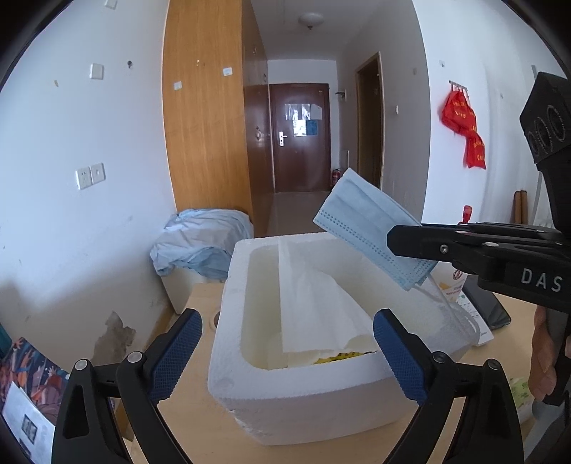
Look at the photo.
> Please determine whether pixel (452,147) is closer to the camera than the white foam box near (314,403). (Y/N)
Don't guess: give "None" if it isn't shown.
N
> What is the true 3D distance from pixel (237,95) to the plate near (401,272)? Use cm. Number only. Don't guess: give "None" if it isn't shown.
None
